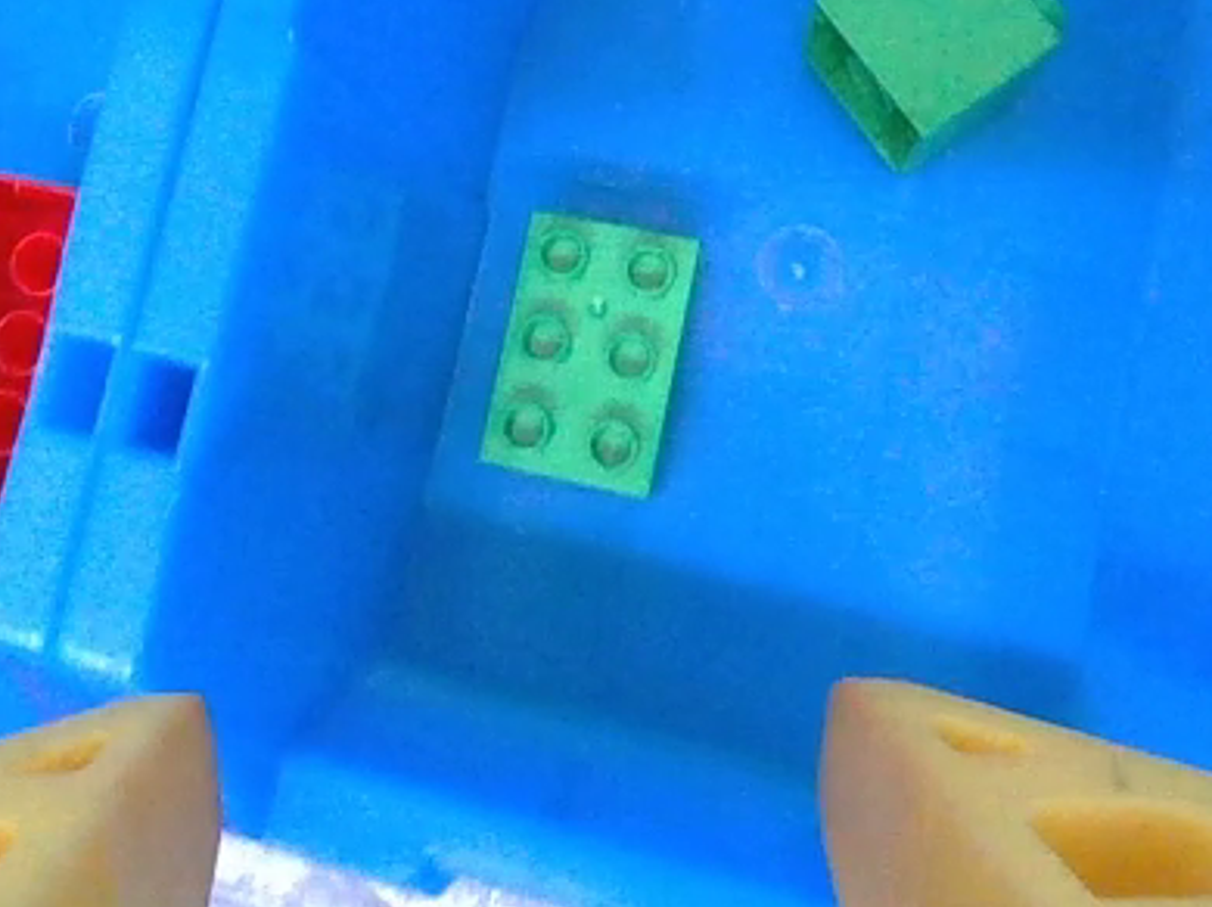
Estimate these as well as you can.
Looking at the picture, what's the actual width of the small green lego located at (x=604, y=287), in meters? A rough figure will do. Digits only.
0.03
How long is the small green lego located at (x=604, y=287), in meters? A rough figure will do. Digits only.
0.05
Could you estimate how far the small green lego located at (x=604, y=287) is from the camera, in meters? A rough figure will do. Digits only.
0.22
